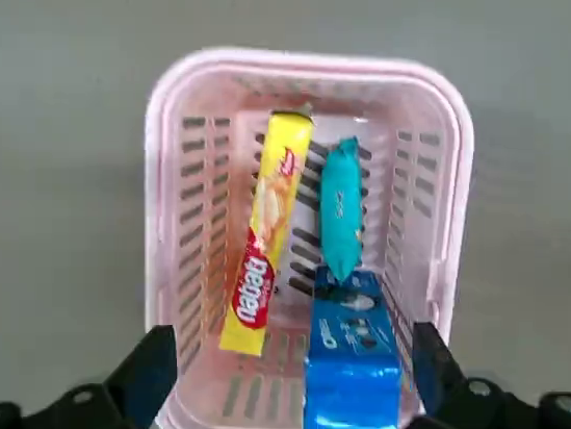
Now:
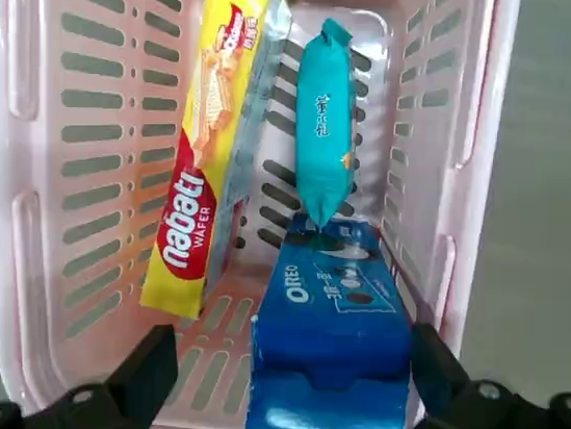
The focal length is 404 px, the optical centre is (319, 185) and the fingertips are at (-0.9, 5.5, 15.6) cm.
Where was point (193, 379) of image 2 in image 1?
[262, 398]
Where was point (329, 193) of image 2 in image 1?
[346, 257]
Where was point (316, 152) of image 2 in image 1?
[336, 228]
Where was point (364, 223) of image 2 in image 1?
[370, 272]
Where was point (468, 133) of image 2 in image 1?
[444, 244]
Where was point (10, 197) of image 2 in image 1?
[157, 292]
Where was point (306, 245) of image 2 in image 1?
[330, 298]
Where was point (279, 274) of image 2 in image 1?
[316, 326]
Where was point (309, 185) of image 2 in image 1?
[331, 252]
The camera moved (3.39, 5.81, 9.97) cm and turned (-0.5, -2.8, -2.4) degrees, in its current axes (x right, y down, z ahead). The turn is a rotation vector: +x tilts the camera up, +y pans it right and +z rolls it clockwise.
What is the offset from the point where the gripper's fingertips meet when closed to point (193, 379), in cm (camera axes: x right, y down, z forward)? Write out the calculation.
In image 1: (262, 398)
Lens distortion: small
Without the rotation = (262, 398) rotated by (0.5, 2.8, 2.4) degrees = (274, 390)
Disparity in x = 274 - 193 = 81 px
Pixels from centre = 274 - 319 = -45 px
Depth = (focal length * move right - pixels from centre * move ahead) / disparity = (404 * 3.39 - (-45) * 9.97) / 81 = (1369.56 - (-448.65)) / 81 = 1818.21 / 81 = 22.4 cm
Right of the camera = (x - centre x) * depth / focal length = (193 - 319) * 22.4 / 404 = -7.0 cm
Down from the camera = (y - centre y) * depth / focal length = (379 - 185) * 22.4 / 404 = 10.8 cm
Offset = (right, down, depth) - fingertips = (-7.0, 10.8, 22.4) - (-0.9, 5.5, 15.6) = (-6.1, 5.3, 6.8) cm
Is that point where the fingertips would close? no
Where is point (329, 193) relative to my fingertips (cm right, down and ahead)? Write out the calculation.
In image 1: (346, 257)
Lens distortion: small
Without the rotation = (346, 257) rotated by (0.5, 2.8, 2.4) degrees = (363, 255)
Disparity in y = 255 - 193 = 62 px
Pixels from centre = 255 - 185 = 70 px
Depth = (focal length * move down - pixels from centre * move ahead) / disparity = (404 * 5.81 - 70 * 9.97) / 62 = (2347.24 - 697.9) / 62 = 1649.34 / 62 = 26.6 cm
Right of the camera = (x - centre x) * depth / focal length = (329 - 319) * 26.6 / 404 = 0.7 cm
Down from the camera = (y - centre y) * depth / focal length = (193 - 185) * 26.6 / 404 = 0.5 cm
Offset = (right, down, depth) - fingertips = (0.7, 0.5, 26.6) - (-0.9, 5.5, 15.6) = (1.6, -5.0, 11.0) cm
Is that point where the fingertips would close? no
